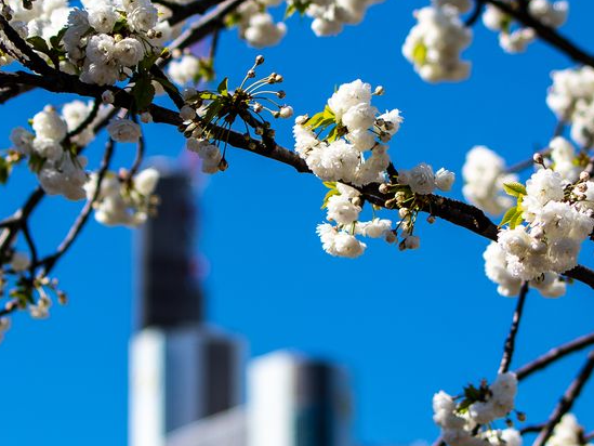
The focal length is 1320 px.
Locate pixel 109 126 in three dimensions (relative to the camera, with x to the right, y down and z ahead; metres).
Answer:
(-0.41, -0.21, 2.93)

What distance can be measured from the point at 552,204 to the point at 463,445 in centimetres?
103

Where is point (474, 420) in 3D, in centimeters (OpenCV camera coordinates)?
(45, 51, 338)

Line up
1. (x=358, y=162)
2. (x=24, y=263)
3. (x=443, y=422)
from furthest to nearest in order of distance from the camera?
1. (x=24, y=263)
2. (x=443, y=422)
3. (x=358, y=162)

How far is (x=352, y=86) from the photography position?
9.02 feet

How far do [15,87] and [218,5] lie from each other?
4.50 feet

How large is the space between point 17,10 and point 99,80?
3.27 feet

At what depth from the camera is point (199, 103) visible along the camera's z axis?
2733 mm

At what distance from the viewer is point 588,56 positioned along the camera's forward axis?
209 inches

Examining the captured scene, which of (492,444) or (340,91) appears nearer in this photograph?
(340,91)

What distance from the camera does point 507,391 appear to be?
338 cm

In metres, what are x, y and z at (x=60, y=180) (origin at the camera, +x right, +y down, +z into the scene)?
(-0.65, -0.12, 3.66)

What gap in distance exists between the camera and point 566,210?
257cm

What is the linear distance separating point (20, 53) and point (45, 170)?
2.36 ft

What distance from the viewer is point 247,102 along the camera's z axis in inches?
107

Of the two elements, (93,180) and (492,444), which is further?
(93,180)

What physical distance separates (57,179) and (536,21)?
2.50 metres

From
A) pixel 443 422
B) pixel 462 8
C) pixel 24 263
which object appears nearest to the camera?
pixel 443 422

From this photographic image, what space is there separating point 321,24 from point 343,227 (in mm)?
2002

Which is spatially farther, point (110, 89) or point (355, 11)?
point (355, 11)

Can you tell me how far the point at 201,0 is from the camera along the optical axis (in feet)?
13.1

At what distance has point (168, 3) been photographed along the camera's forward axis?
3.87 meters

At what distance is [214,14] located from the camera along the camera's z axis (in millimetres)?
4169
